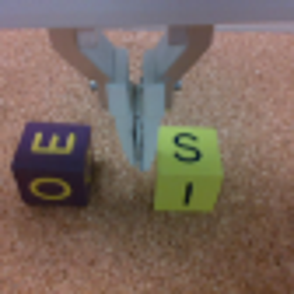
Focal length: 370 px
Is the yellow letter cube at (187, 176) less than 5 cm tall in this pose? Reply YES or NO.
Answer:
YES.
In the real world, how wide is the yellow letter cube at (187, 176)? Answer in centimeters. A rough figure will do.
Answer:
The breadth of the yellow letter cube at (187, 176) is about 3 cm.
